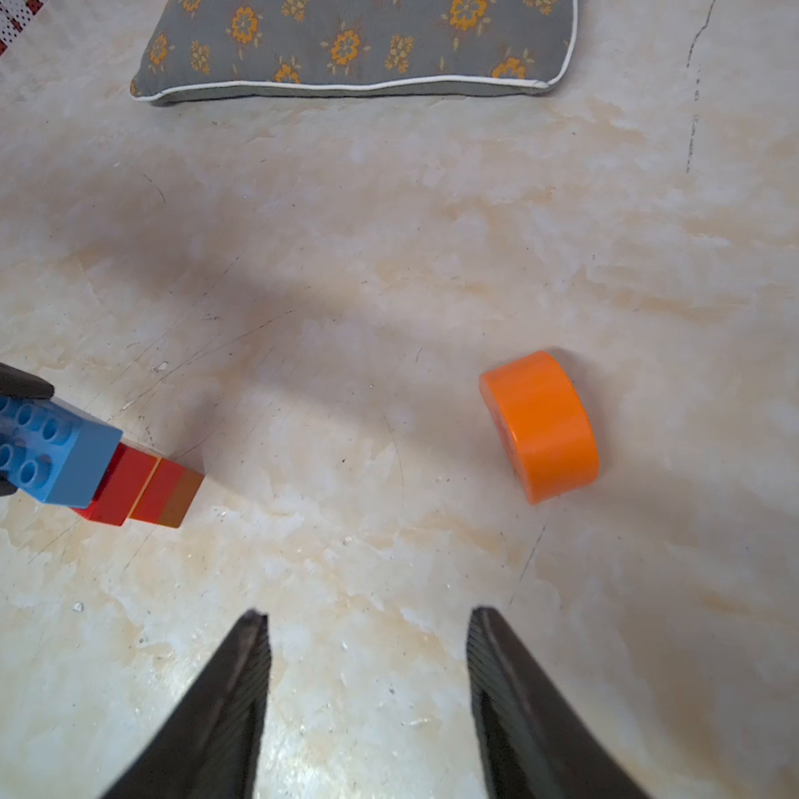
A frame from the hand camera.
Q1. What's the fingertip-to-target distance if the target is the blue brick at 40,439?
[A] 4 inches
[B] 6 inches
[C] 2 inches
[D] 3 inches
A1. B

